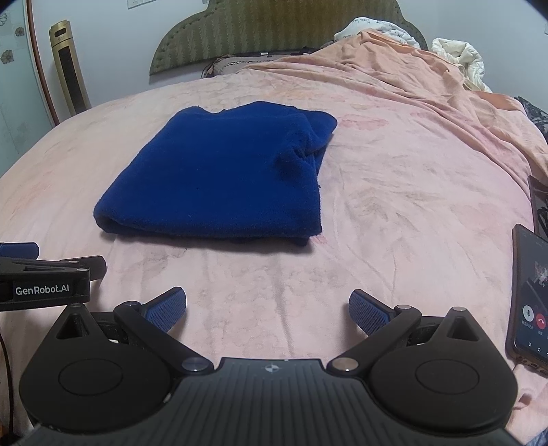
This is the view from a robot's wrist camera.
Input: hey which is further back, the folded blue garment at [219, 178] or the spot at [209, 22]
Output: spot at [209, 22]
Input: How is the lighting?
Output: The scene is brightly and fairly evenly lit.
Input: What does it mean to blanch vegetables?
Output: Boil briefly, then cool in ice water
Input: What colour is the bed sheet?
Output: The bed sheet is pale pink.
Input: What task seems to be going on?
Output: It looks like a piece of cloth is being folded on a bed.
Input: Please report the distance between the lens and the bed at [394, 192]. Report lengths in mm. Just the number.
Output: 231
